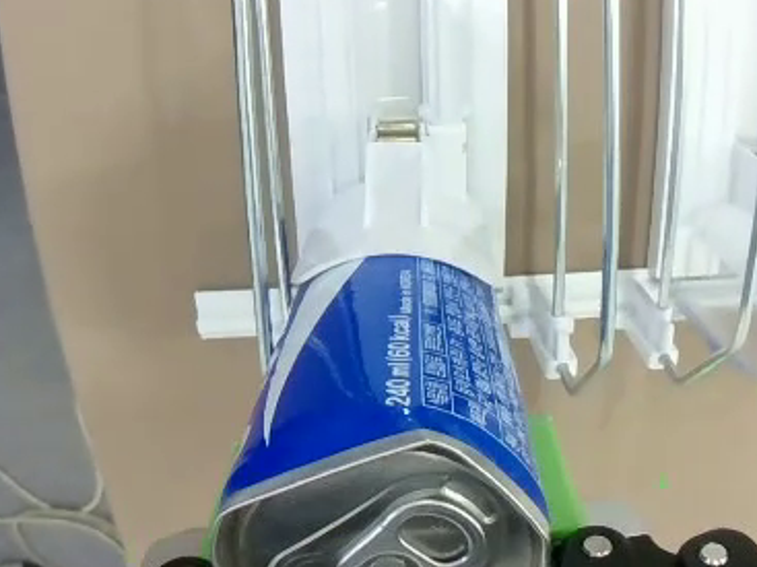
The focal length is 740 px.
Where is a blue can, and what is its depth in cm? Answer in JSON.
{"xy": [397, 411], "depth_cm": 10.5}
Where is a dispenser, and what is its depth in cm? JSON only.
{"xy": [405, 42], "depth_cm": 20.7}
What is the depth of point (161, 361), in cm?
25.2
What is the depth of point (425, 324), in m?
0.129
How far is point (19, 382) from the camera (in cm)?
129.4
